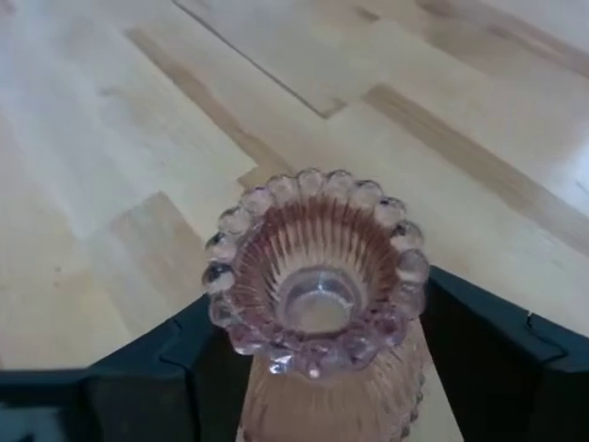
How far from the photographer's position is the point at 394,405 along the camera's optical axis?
0.397ft

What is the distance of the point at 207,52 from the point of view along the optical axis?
0.249m

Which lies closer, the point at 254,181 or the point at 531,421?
the point at 531,421

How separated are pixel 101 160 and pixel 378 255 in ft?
0.570

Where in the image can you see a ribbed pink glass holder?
(317, 289)

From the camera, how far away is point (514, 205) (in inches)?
6.62

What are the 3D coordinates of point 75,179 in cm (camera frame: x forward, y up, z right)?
(20.3, 2.1, -10.9)

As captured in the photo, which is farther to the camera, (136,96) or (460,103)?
(136,96)

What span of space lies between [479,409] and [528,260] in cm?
9.9

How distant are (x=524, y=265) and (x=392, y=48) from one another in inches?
5.80

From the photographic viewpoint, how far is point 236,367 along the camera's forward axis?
0.082 metres

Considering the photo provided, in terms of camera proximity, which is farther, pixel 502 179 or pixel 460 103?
pixel 460 103

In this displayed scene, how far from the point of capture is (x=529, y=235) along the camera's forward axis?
0.160m

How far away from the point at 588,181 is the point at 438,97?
81 mm

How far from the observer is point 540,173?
0.176 m

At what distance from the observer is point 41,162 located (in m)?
0.212

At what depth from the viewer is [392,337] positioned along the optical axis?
0.070 m

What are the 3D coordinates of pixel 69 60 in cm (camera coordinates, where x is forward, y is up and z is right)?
(25.9, 10.3, -14.4)
